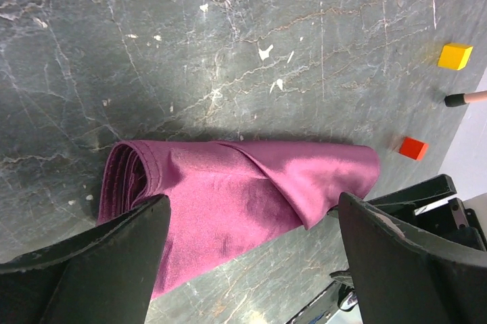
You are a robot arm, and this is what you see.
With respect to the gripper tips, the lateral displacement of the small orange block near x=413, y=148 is 8.6 inches right.
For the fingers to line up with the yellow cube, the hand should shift 9.6 inches right.
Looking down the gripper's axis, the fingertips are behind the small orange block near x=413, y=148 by 7.4 inches.
